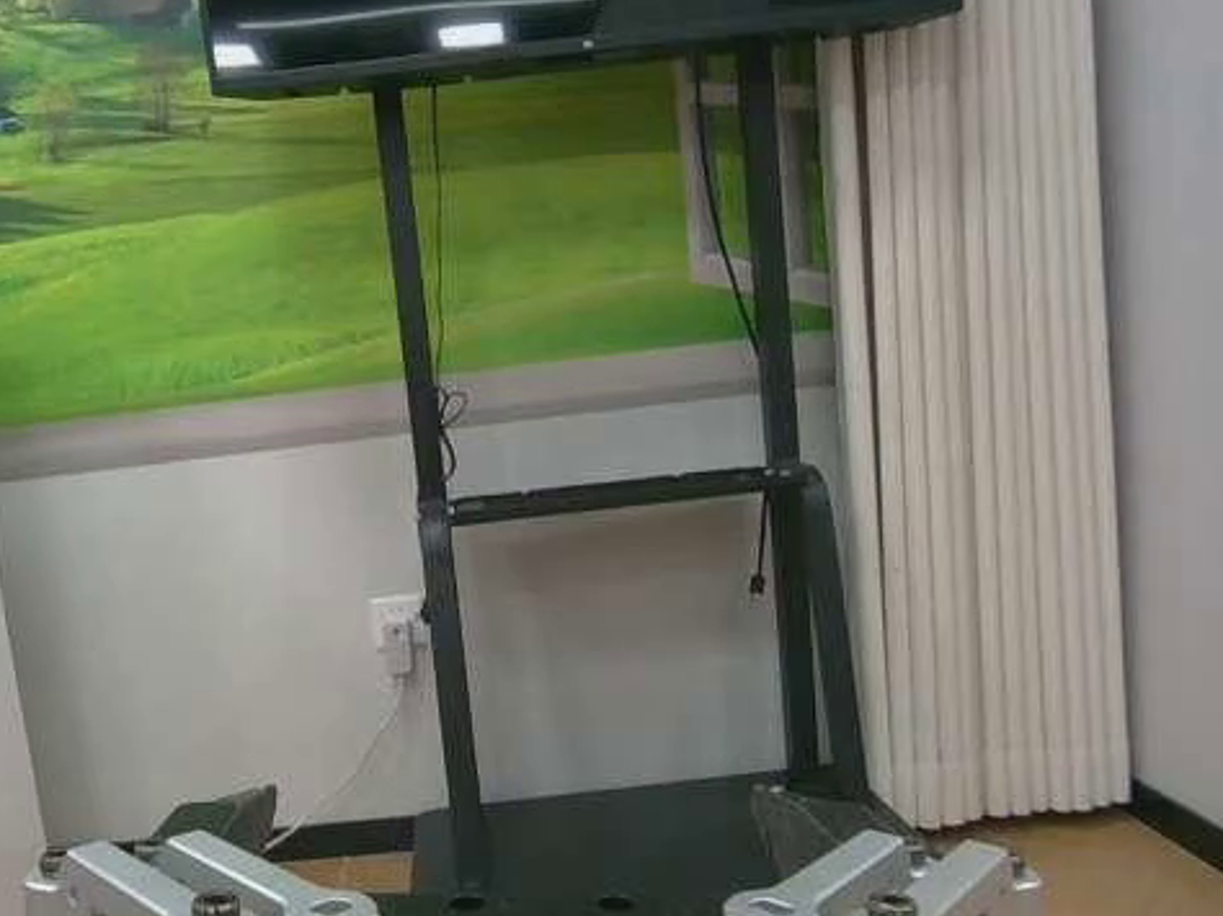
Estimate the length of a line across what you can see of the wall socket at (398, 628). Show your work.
Physical span ≈ 12.5 cm
Endpoints: (394, 598), (405, 674)
Apparent span = sqrt((405 - 394)^2 + (674 - 598)^2) = 77 px
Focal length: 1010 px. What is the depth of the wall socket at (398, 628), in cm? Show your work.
Depth = focal length * physical span / apparent span = 1010 * 12.5 / 77 = 164.0 cm
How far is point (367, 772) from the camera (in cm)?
168.8
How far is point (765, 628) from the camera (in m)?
1.631
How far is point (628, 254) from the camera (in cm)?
154.4
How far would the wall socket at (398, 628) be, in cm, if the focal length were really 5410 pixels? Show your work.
Depth = focal length * physical span / apparent span = 5410 * 12.5 / 77 = 878.2 cm
